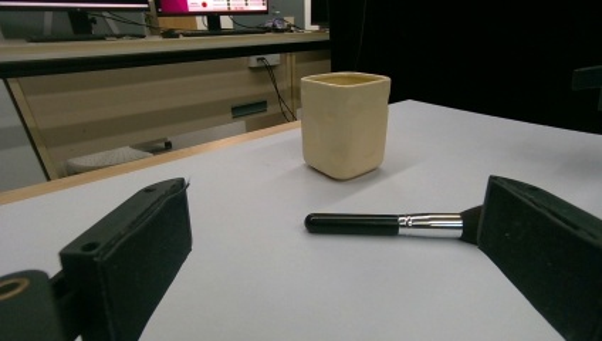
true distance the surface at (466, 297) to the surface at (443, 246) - 53 millimetres
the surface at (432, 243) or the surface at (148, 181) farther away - The surface at (148, 181)
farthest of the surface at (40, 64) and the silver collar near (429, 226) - The surface at (40, 64)
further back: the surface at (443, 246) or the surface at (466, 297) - The surface at (443, 246)
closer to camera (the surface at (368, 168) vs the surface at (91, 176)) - The surface at (368, 168)
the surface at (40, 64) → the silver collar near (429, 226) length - 1099 millimetres
